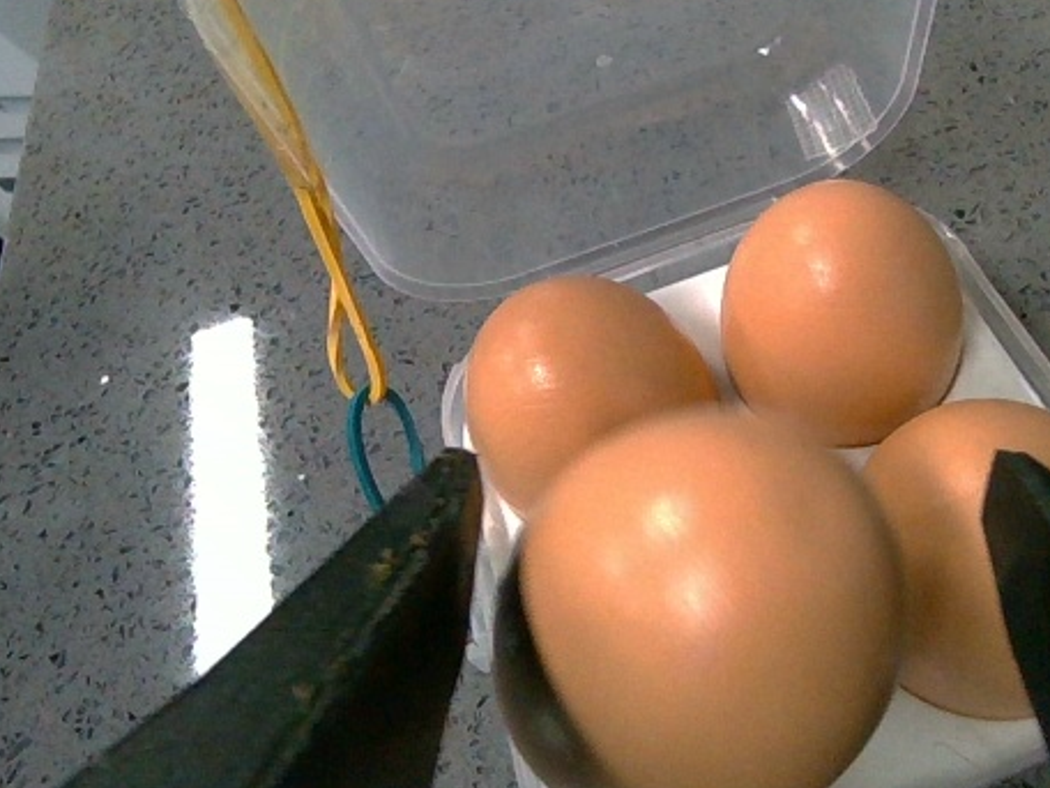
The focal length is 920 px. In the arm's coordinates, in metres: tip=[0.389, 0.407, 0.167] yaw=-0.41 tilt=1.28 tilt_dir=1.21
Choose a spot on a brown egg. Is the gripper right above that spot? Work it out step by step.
Brown egg: at (843, 312)
Going straight down, the gripper lands at: (716, 477)
Error right in the picture ~ 0.020 m
Error up in the picture ~ 0.041 m
Picture right, in the arm's axes = (cos(yaw), sin(yaw)) = (cos(-0.41), sin(-0.41)) = (0.917, -0.399)
Picture up, in the arm's axes = (-sin(yaw), cos(yaw)) = (0.399, 0.917)
Move = error right * picture right + error up * picture up = 0.020 * (0.917, -0.399) + 0.041 * (0.399, 0.917) = (0.035, 0.030) m
Goal = tip + move = (0.389, 0.407) + (0.035, 0.030) = (0.424, 0.437) m
Distance to move = sqrt(0.035**2 + 0.030**2) = 0.046 m
Lined up (within 0.02 m)? 0.046 >= 0.02, so no
